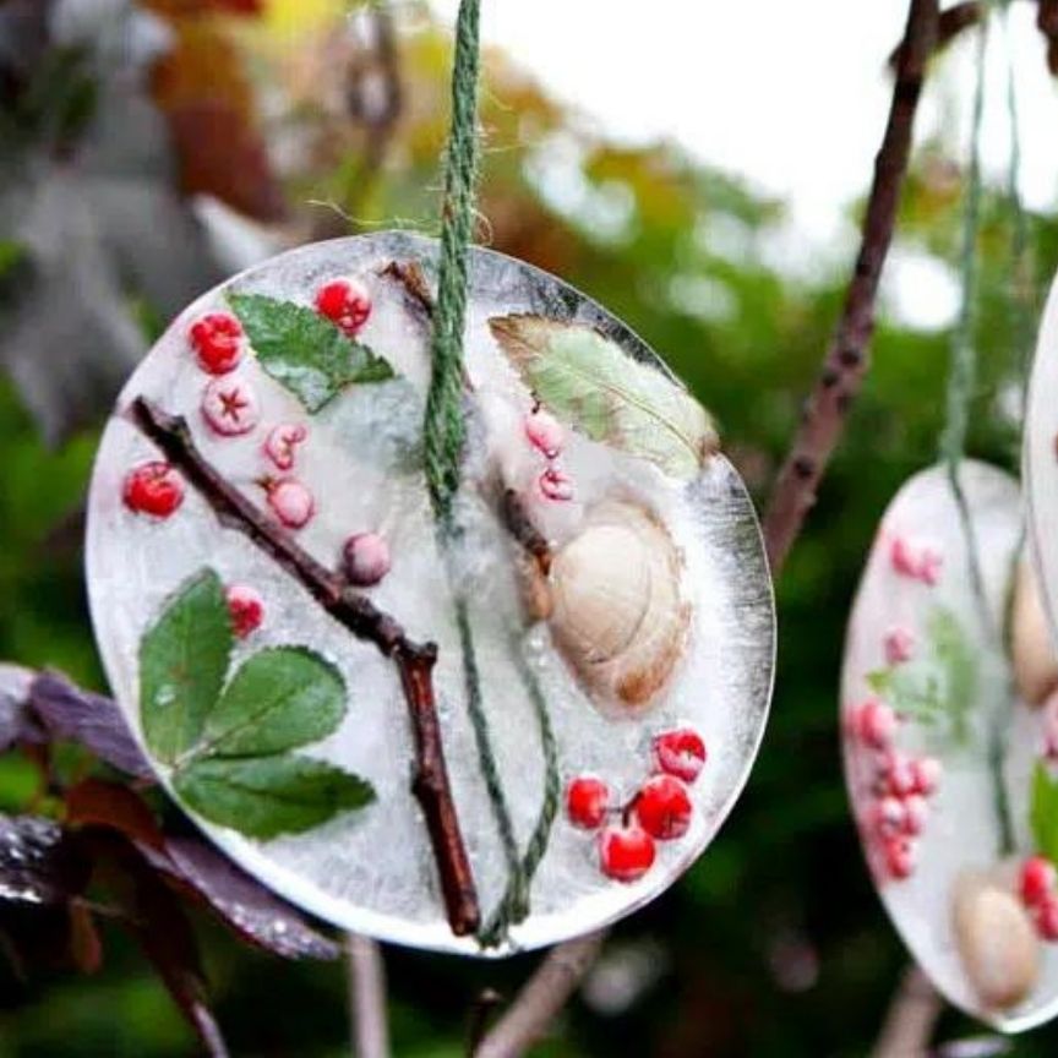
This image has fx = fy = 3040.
| the green leaf at pixel 609,392 depth (from camera) (centimetres) | 49 |
| depth reading for the thorny stem at pixel 358,626 (centimetres) | 46 |
| the sprig of leaves at pixel 240,719 depth from viewpoint (centimetres) | 45 |
| d(the green leaf at pixel 609,392, the sprig of leaves at pixel 240,719) (centimetres) | 8 |
| distance camera to the spot at pixel 252,609 (centimetres) | 46 |
| distance camera to the snail shell at pixel 620,605 (centimetres) | 48 |
